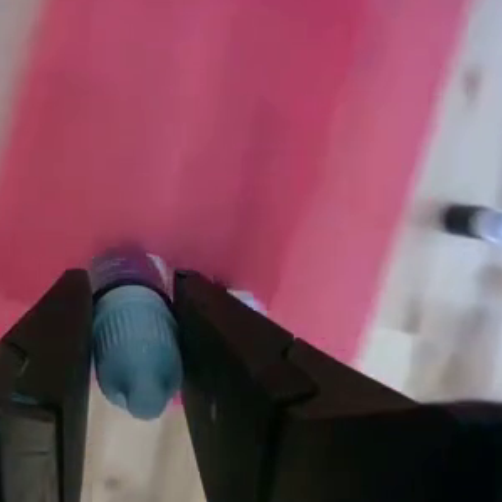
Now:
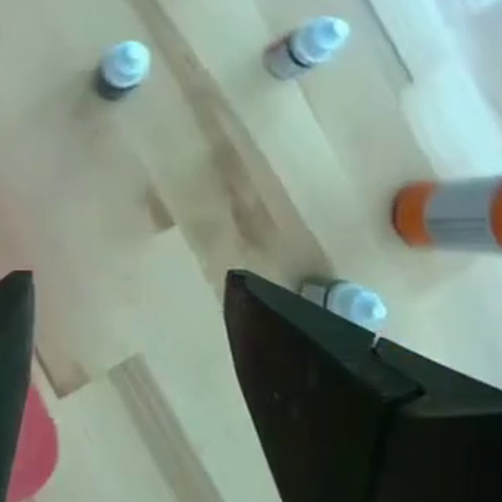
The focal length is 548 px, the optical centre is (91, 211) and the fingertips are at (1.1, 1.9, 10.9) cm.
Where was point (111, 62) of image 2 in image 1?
[488, 217]
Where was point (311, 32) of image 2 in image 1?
out of view
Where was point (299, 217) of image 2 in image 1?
[490, 387]
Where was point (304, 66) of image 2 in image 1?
out of view
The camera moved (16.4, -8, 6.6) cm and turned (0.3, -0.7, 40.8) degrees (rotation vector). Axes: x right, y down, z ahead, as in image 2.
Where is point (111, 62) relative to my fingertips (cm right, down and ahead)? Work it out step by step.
Match in image 1: (488, 217)
Lens distortion: small
With the camera's turn undone = (488, 217) rotated by (-0.3, 0.7, -40.8) degrees = (405, -45)
Parallax in x = 405 - 111 = 294 px
Pixels from centre = 405 - 91 = 314 px
Depth = (focal length × move right - pixels from centre × move ahead) / parallax = (548 × 16.4 - 314 × 6.6) / 294 = (8987.2 - 2072.4) / 294 = 6914.8 / 294 = 23.5 cm
Right of the camera = (x - centre x) × depth / focal length = (111 - 91) × 23.5 / 548 = 0.9 cm
Down from the camera = (y - centre y) × depth / focal length = (62 - 211) × 23.5 / 548 = -6.4 cm
Offset = (right, down, depth) - fingertips = (0.9, -6.4, 23.5) - (1.1, 1.9, 10.9) = (-0.2, -8.3, 12.6) cm
If I closed now, would that point be between the fingertips? no
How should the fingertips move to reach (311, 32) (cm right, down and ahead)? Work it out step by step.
Match in image 1: out of view, so can't triangulate
Estimated depth ≈ 23.9 cm
Right of the camera = (x - centre x) × depth / focal length = (311 - 91) × 23.9 / 548 = 9.6 cm
Down from the camera = (y - centre y) × depth / focal length = (32 - 211) × 23.9 / 548 = -7.8 cm
Offset = (right, down, depth) - fingertips = (9.6, -7.8, 23.9) - (1.1, 1.9, 10.9) = (8.5, -9.7, 13.0) cm
If I closed now, would that point be between the fingertips? no
